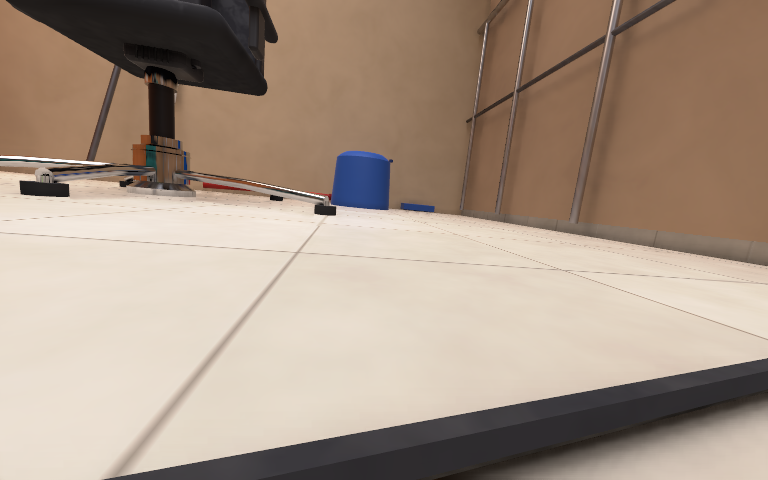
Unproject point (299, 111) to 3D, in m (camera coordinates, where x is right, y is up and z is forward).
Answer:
(-0.660, 1.003, 2.124)

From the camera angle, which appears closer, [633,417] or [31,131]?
[633,417]

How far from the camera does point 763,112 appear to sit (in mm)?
704

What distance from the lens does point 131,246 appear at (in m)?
0.260

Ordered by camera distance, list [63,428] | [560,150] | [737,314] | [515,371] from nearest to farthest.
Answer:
[63,428] < [515,371] < [737,314] < [560,150]

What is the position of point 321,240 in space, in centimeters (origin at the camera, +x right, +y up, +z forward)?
(-9.2, -0.1, 40.0)

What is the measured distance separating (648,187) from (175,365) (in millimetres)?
1342

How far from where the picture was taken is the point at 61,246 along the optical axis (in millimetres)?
237

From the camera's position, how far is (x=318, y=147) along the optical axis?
2186 millimetres

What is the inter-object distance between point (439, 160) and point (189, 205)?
6.501 ft

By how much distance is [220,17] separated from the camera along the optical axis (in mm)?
866

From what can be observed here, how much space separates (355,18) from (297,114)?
33.38 inches

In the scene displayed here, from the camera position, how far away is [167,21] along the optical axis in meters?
0.836

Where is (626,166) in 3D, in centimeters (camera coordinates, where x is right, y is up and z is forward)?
(92.4, 28.0, 103.7)

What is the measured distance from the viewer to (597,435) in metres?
0.081

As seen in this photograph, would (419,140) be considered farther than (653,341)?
Yes

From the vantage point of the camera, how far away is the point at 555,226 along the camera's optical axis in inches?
53.47

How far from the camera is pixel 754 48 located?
72.8 cm

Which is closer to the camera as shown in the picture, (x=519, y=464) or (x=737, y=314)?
(x=519, y=464)

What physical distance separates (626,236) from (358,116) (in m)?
1.893

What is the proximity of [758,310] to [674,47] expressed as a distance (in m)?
1.147

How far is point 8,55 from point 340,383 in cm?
328.3

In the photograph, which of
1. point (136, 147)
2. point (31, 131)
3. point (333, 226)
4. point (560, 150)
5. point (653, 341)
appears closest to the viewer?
point (653, 341)
